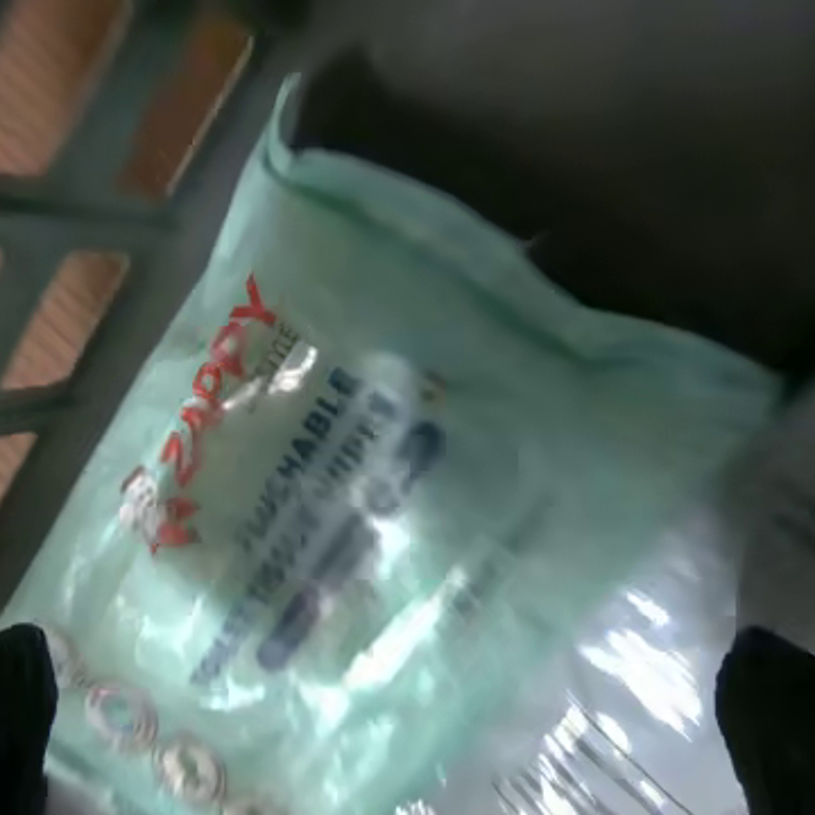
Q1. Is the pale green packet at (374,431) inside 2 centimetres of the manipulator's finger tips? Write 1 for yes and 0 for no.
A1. 0

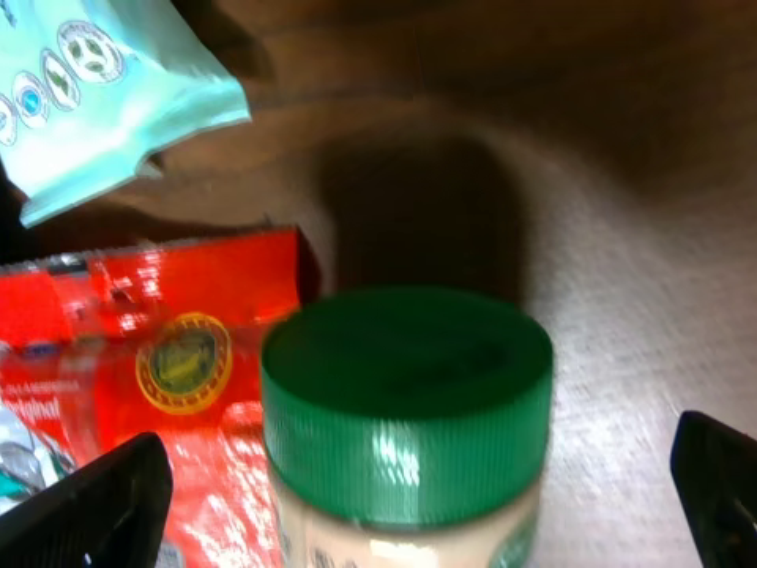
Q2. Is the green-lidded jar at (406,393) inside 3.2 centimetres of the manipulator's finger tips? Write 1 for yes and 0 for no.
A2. 1

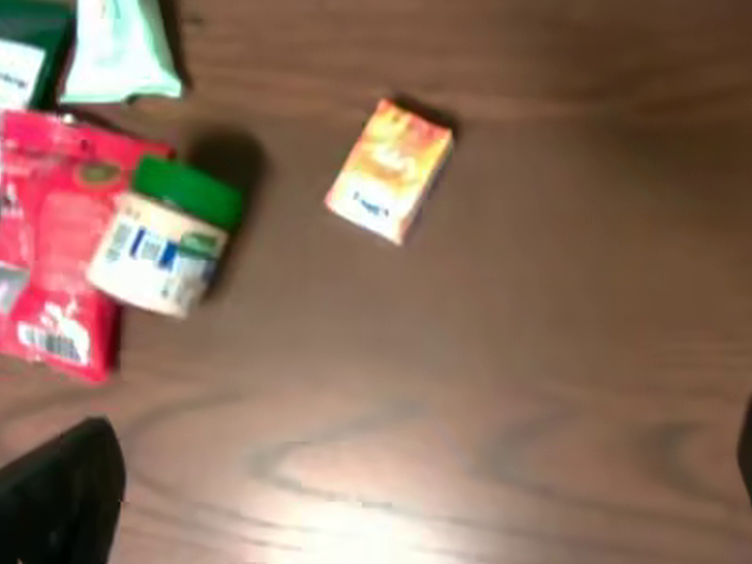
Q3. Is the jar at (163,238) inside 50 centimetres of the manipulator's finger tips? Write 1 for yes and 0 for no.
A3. 1

